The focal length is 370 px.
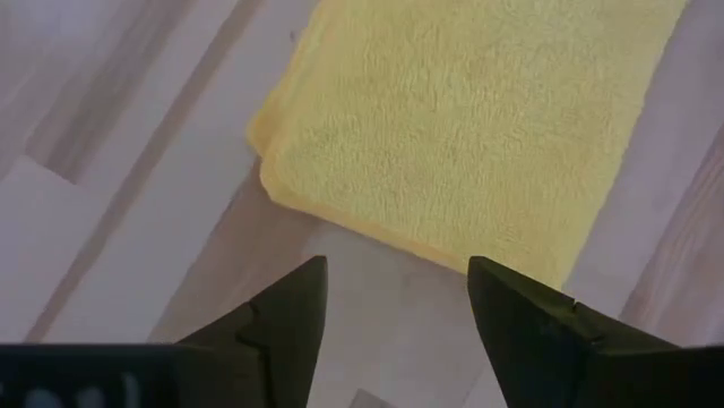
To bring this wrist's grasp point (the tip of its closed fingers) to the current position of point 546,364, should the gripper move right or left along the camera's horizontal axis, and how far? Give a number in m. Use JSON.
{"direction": "right", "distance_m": 0.024}

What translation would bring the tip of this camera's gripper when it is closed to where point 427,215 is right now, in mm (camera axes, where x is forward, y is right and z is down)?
(52, 17, -14)

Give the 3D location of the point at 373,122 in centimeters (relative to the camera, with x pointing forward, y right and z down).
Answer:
(16.0, 0.4, -3.6)

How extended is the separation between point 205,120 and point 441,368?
0.150 metres

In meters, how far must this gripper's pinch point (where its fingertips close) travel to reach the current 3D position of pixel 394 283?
0.053

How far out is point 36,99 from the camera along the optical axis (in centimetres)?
15.5

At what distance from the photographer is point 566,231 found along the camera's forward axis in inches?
6.46

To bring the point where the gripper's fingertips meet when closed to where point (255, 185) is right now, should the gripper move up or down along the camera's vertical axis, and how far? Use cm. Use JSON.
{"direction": "up", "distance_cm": 2.8}

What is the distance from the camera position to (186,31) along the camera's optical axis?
0.159 m

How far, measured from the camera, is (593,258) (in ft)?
0.539

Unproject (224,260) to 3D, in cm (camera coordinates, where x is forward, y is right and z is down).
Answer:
(15.7, -6.0, 2.3)

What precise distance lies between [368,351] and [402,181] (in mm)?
76

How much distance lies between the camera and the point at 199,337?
0.198 ft

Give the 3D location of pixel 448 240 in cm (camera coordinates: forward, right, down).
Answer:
(16.1, 3.7, 1.5)

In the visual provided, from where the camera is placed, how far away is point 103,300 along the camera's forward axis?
0.504ft

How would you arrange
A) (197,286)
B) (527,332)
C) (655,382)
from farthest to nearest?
(197,286)
(527,332)
(655,382)

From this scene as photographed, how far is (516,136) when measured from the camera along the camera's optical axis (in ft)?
0.539

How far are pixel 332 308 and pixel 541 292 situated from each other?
9.9 centimetres

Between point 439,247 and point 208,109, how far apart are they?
0.386ft

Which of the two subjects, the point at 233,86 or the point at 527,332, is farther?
the point at 233,86

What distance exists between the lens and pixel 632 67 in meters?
0.168

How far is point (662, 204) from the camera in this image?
6.56 inches

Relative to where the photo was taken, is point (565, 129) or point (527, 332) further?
point (565, 129)

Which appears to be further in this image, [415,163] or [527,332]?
[415,163]

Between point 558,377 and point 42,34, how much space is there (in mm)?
222

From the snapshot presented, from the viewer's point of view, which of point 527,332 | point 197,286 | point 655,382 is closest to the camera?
point 655,382

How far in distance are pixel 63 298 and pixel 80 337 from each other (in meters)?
0.018
